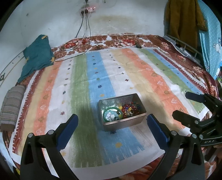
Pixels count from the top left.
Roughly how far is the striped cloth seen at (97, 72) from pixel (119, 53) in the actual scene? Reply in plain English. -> The direct distance between the striped cloth seen at (97, 72) and pixel (119, 53) works out to 31.1 centimetres.
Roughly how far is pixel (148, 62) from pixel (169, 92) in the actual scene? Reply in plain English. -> The direct distance between pixel (148, 62) and pixel (169, 92) works out to 30.6 centimetres.
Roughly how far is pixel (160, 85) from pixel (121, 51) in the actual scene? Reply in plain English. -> The direct distance between pixel (160, 85) and pixel (121, 51) works out to 47.7 centimetres.
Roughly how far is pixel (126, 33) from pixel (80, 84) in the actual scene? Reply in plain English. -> The direct distance between pixel (126, 33) and pixel (80, 84) works out to 94.7 centimetres.
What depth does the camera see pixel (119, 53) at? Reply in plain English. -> In camera coordinates, pixel (119, 53) has a depth of 67.2 centimetres.
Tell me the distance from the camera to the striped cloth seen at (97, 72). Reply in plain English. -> From the viewpoint of this photo, the striped cloth seen at (97, 72) is 49.3 centimetres away.
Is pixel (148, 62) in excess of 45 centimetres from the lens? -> Yes.
